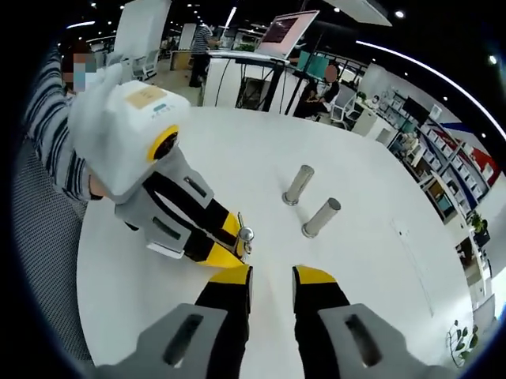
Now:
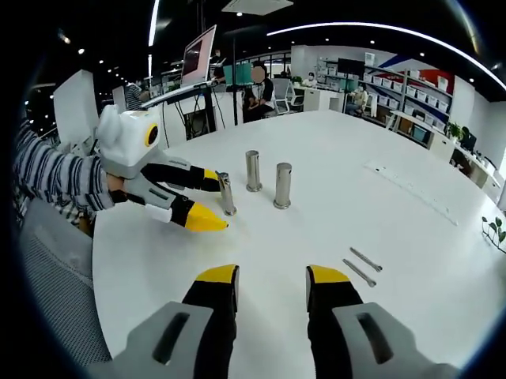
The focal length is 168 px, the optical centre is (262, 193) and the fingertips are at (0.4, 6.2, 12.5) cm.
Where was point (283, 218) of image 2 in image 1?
[305, 247]
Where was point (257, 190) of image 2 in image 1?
[291, 205]
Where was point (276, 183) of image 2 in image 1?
[317, 212]
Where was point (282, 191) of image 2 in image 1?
[318, 222]
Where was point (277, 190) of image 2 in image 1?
[313, 218]
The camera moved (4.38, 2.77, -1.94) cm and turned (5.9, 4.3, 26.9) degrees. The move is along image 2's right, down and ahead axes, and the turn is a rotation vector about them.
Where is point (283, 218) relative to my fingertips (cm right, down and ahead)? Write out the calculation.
In image 1: (305, 247)
Lens distortion: too large to triangulate
Estimated depth ≈ 22.8 cm
Right of the camera = (x - centre x) * depth / focal length = (283 - 262) * 22.8 / 168 = 2.9 cm
Down from the camera = (y - centre y) * depth / focal length = (218 - 193) * 22.8 / 168 = 3.4 cm
From the fingertips = (right, down, depth) - fingertips = (2.9, 3.4, 22.8) - (0.4, 6.2, 12.5) = (2.5, -2.8, 10.3) cm
Would the fingertips close on that exact spot? no
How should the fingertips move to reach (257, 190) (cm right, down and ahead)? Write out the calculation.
In image 1: (291, 205)
Lens distortion: small
Corrected for the turn = (291, 205) rotated by (-5.9, -4.3, -26.9) degrees = (285, 210)
Shift in x = 285 - 257 = 28 px
Pixels from centre = 285 - 262 = 23 px
Depth = (focal length * move right - pixels from centre * move ahead) / shift = (168 * 4.38 - 23 * (-1.94)) / 28 = (735.84 - (-44.62)) / 28 = 780.46 / 28 = 27.9 cm
Right of the camera = (x - centre x) * depth / focal length = (257 - 262) * 27.9 / 168 = -0.8 cm
Down from the camera = (y - centre y) * depth / focal length = (190 - 193) * 27.9 / 168 = -0.5 cm
From the fingertips = (right, down, depth) - fingertips = (-0.8, -0.5, 27.9) - (0.4, 6.2, 12.5) = (-1.2, -6.7, 15.4) cm
Would the fingertips close on that exact spot? no
